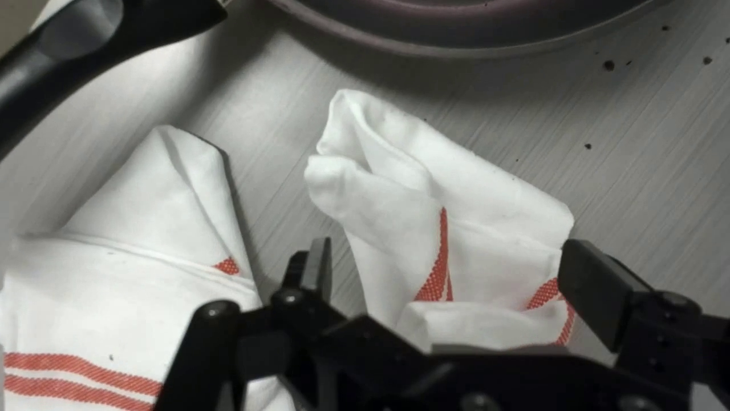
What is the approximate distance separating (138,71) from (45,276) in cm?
11.9

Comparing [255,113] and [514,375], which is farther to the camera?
[255,113]

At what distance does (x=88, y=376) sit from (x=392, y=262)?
0.183 meters

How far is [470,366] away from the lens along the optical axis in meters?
0.080

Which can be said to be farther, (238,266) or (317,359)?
(238,266)

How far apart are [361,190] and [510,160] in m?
0.110

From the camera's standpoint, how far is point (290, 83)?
23.0 centimetres

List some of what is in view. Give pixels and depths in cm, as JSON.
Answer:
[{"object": "black pan", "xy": [473, 28], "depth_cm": 21.2}]

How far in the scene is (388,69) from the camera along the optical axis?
231mm

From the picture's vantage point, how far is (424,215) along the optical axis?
0.559 ft

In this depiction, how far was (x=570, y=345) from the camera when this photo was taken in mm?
246

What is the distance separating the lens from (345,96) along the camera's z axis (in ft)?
0.627

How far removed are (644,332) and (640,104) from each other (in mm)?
185

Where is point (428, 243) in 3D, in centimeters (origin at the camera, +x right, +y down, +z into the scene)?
(2.6, 1.5, 17.3)

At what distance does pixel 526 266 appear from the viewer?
8.10 inches

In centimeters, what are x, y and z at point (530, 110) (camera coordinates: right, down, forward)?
(9.2, -5.4, 23.4)

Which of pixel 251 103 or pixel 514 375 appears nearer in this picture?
pixel 514 375

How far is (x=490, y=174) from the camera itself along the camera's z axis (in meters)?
0.213
